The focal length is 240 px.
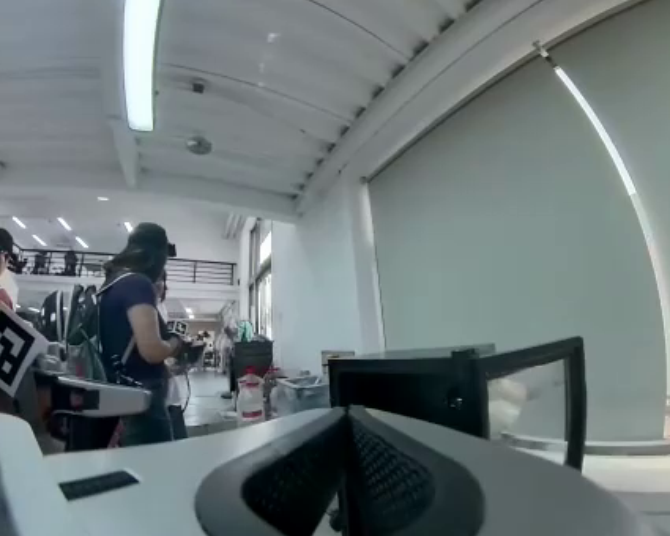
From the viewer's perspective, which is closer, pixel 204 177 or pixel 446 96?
pixel 446 96

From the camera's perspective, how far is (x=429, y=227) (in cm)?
158.2

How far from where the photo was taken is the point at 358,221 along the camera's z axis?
2109mm

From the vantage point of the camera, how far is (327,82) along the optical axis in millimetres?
1625

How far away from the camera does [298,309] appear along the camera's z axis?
289.6 centimetres

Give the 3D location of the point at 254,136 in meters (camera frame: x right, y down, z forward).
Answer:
(-0.762, -1.243, 2.097)

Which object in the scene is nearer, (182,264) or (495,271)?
(495,271)

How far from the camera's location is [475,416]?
313mm

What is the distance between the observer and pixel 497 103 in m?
1.16

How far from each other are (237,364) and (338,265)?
5.341ft

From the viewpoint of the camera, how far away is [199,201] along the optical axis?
8.416ft

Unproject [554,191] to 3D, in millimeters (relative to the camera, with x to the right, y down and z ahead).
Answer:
(1061, -408, 890)

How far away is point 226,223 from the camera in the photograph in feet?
24.49

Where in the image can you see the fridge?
[416, 383]

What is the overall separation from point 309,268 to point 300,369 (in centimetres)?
122.4

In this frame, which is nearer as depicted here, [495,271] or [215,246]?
[495,271]

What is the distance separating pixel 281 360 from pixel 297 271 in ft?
4.55

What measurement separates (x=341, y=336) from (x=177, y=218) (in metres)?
7.02
